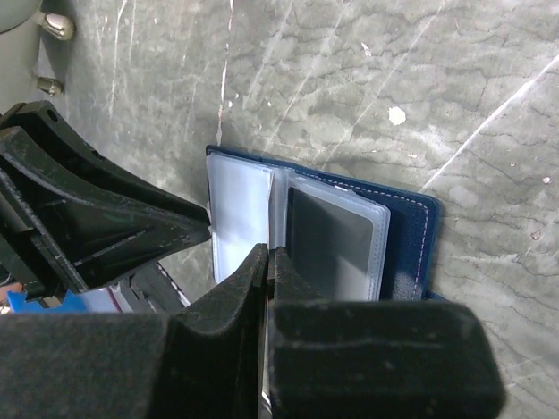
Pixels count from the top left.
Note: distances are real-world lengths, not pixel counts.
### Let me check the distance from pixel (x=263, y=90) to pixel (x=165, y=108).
around 120 millimeters

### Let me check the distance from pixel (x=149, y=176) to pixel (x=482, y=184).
around 287 millimeters

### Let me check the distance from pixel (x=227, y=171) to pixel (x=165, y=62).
around 111 millimeters

